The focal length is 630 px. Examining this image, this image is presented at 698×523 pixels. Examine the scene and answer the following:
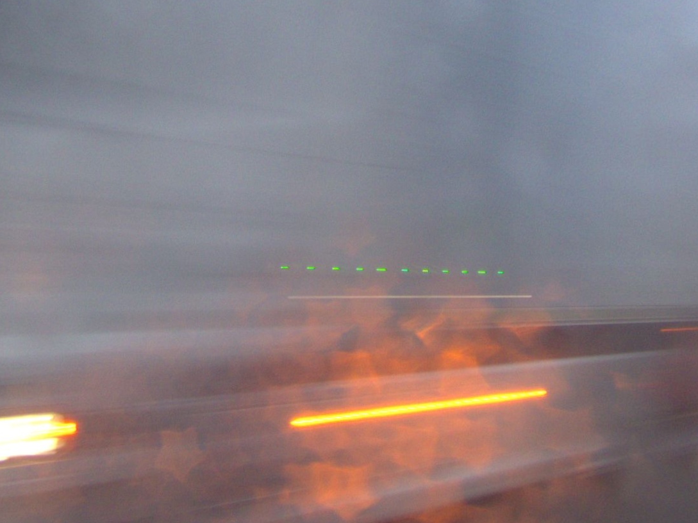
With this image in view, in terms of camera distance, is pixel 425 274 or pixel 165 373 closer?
pixel 165 373

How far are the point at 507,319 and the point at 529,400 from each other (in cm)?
50

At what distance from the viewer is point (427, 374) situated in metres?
3.38

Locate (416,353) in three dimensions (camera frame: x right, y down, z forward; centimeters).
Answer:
(34, 46, 335)

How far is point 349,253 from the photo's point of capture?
10.2 ft

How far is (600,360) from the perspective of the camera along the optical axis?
433 cm

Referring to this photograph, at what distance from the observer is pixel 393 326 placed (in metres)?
3.31

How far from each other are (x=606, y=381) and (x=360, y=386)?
2.09m

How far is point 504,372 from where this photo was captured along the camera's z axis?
3.96 m

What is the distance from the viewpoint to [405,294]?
10.9 ft

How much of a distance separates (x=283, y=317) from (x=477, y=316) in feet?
4.10

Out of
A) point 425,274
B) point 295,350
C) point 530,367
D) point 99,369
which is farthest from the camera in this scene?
point 530,367

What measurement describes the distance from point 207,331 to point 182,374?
0.68ft

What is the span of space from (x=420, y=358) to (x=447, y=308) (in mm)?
329

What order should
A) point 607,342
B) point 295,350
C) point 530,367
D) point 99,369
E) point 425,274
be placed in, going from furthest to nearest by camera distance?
point 607,342 → point 530,367 → point 425,274 → point 295,350 → point 99,369

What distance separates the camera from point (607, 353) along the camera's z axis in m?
4.45

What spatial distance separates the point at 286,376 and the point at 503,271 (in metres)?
1.54

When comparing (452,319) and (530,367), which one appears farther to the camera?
(530,367)

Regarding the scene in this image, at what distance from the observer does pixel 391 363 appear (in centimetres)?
326

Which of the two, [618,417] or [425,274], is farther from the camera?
[618,417]

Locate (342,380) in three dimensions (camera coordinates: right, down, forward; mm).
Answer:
(-37, 549, 3029)

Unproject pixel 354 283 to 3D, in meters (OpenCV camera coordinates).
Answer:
(0.02, 0.11, 3.16)

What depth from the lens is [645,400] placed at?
4.62 metres
